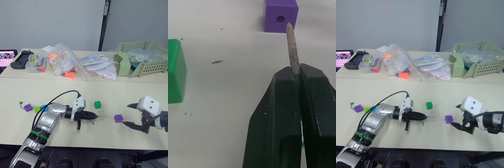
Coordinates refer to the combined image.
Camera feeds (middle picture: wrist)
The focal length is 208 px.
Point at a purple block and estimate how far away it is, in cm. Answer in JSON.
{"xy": [281, 12], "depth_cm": 18.1}
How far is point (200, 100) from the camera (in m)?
0.13
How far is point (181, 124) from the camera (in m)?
0.12
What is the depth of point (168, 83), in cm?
11.4
